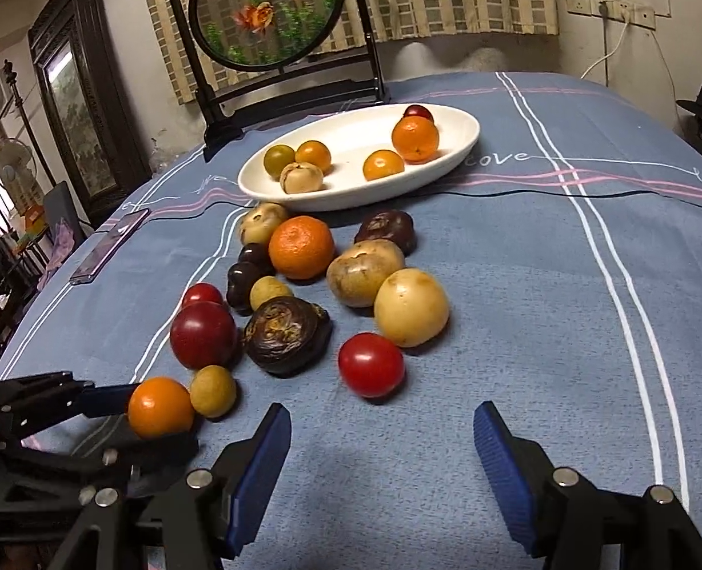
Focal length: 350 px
### Give me the direct distance from the red tomato at (371, 365) to the orange fruit at (161, 406). Report lengths in cm.
Close to 10.7 centimeters.

### Need depth of the red tomato at (371, 365) from the camera. Report lengths in cm.
Close to 14.6 centimeters.

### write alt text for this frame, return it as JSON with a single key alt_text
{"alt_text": "Gripper view of assorted round fruits and vegetables on a blue tablecloth in front of a white oval dish"}

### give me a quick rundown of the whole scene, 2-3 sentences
A table covered with a blue cloth holds a loose cluster of round produce in orange, red, tan and dark brown, with a white oval dish behind it holding a few more pieces. Black gripper parts come in from the bottom of the frame. A phone lies off to the left, and a round decorative panel on a dark stand sits at the back near a patterned curtain.

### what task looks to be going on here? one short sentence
It looks like fruit and vegetables are being moved between the table and the dish.

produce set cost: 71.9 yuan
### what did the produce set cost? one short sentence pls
The produce set cost 71.9 yuan.

### camera to the phone at (110, 247) distance pls
Report lengths in cm.
Looks like 41.8 centimeters.

